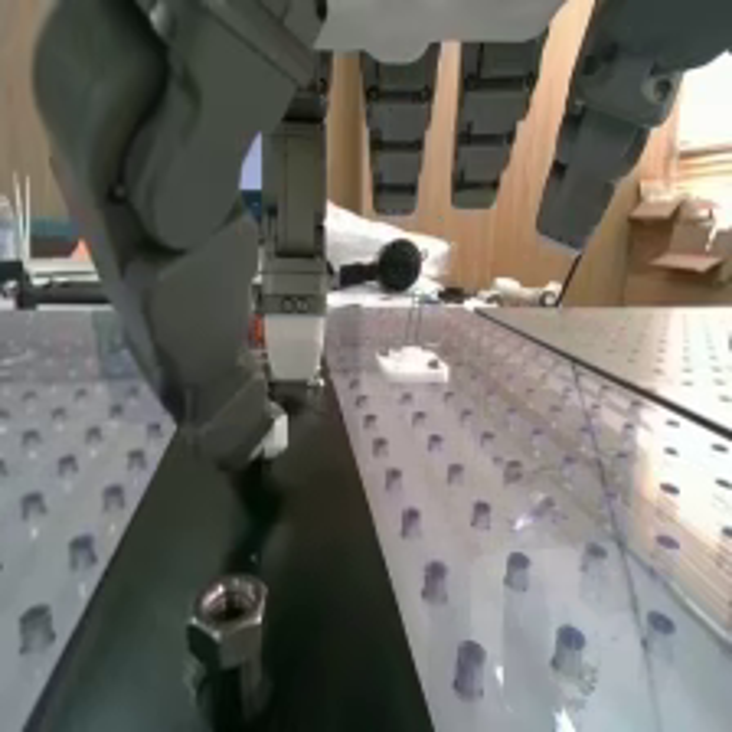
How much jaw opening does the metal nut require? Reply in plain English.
The estimated width of the metal nut is 0.5 in.
